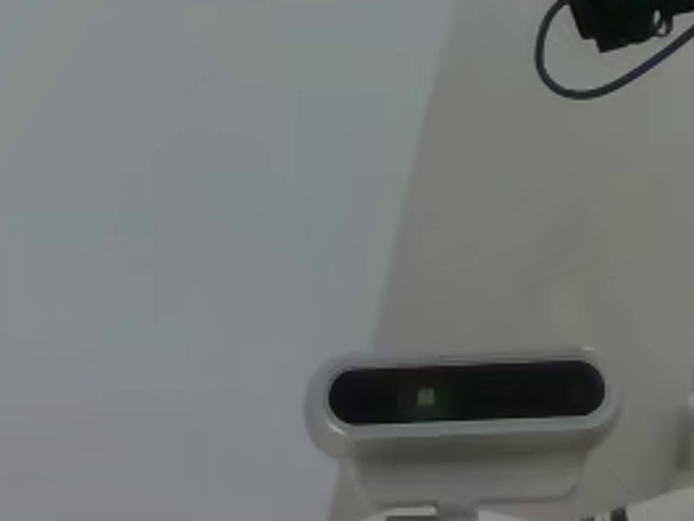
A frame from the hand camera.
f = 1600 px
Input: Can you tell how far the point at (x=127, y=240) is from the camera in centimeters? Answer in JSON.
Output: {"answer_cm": 91.3}
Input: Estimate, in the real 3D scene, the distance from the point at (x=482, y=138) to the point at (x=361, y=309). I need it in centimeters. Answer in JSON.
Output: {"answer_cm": 102.3}
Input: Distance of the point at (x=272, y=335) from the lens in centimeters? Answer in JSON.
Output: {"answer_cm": 91.8}
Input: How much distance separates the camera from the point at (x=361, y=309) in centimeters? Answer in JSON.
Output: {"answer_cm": 92.4}
